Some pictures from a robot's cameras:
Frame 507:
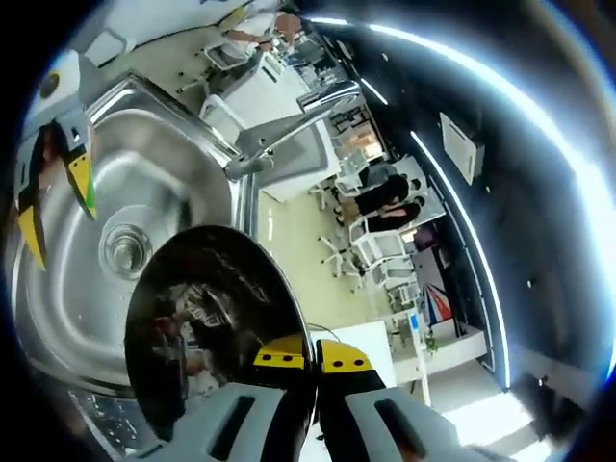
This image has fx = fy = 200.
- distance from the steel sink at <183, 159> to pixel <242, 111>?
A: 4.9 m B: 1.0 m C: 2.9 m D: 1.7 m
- B
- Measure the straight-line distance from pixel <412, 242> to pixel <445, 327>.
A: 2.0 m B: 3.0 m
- B
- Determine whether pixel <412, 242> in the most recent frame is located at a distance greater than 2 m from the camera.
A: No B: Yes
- B
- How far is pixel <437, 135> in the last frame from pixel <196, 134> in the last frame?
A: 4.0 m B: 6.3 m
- A
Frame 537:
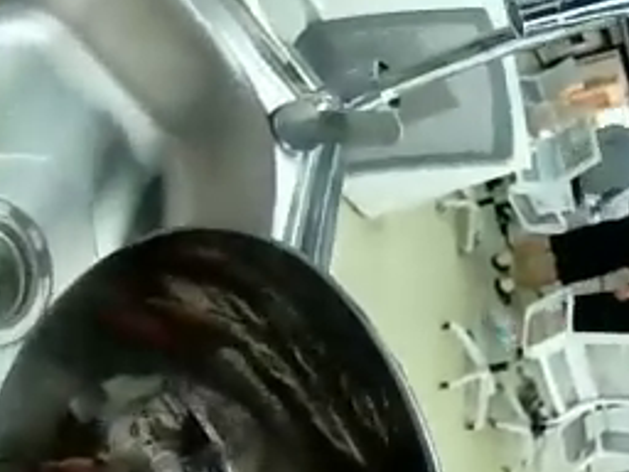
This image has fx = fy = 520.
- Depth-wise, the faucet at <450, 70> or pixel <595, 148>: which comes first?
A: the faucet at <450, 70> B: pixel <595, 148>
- A
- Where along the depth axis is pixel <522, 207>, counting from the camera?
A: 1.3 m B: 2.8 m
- B
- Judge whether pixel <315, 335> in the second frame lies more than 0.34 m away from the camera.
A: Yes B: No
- B
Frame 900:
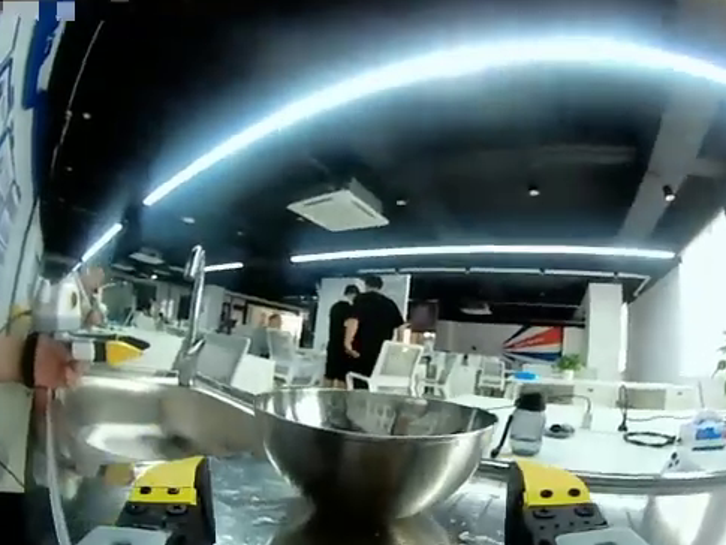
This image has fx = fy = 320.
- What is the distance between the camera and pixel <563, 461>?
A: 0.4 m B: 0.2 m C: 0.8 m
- A
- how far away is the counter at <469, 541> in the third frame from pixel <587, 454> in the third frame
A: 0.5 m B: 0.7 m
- A
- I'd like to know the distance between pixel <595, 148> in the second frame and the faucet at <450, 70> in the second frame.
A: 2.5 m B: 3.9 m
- A
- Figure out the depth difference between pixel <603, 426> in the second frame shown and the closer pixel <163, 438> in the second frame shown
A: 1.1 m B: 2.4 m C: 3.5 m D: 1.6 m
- B
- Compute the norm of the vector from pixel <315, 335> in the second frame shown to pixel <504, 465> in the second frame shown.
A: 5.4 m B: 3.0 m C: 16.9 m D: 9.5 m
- B
